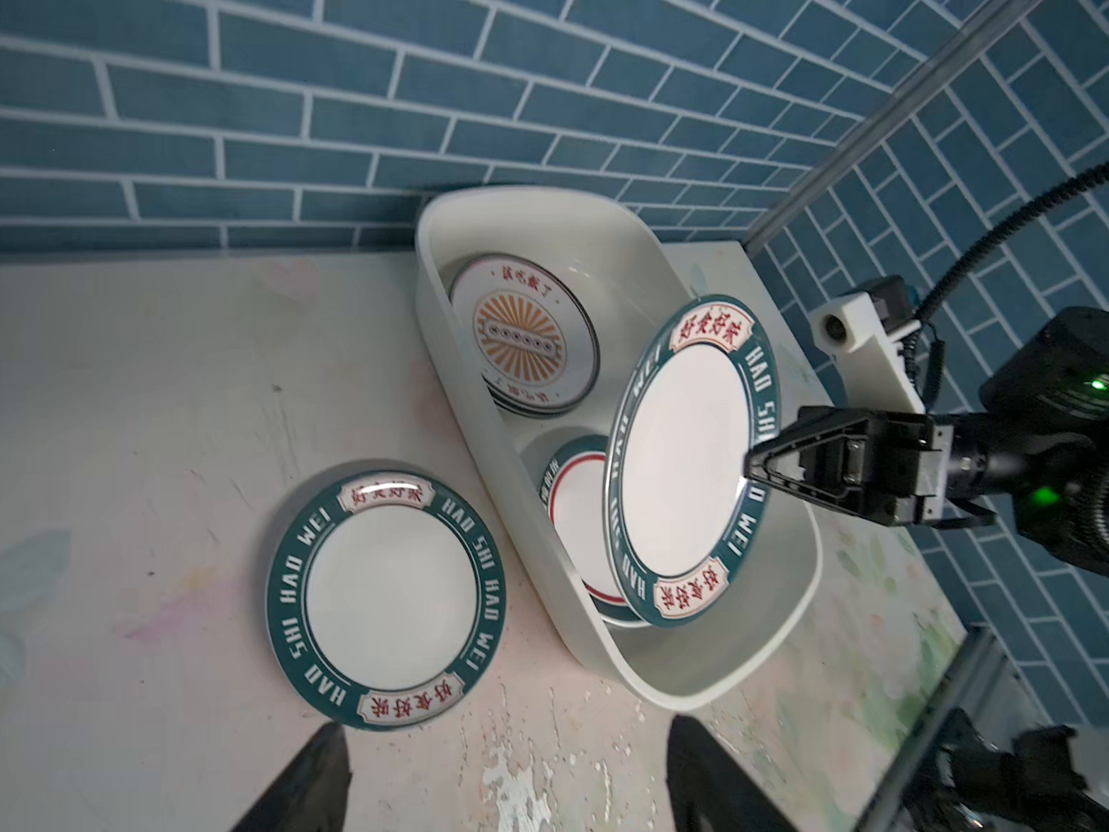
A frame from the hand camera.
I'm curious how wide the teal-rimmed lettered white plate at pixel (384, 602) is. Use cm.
17.8
